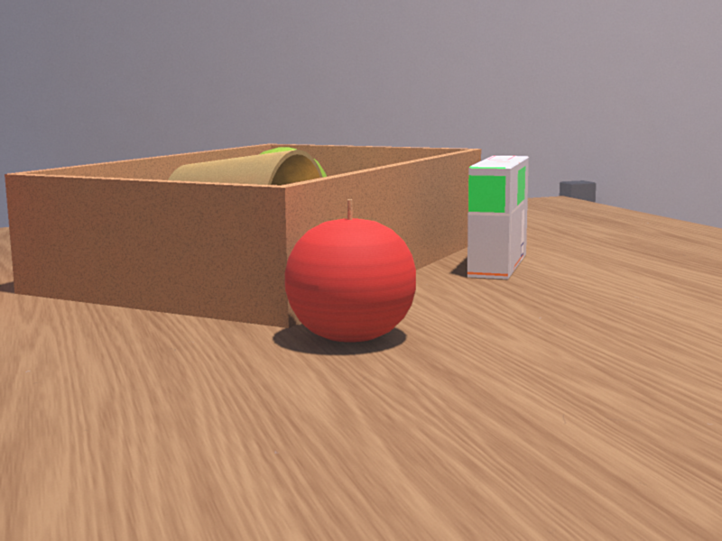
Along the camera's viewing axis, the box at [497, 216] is 59.9cm out.
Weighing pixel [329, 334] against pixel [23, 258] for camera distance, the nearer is pixel [329, 334].
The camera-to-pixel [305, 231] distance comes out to 49.9cm.
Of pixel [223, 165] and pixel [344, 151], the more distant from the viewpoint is pixel [344, 151].
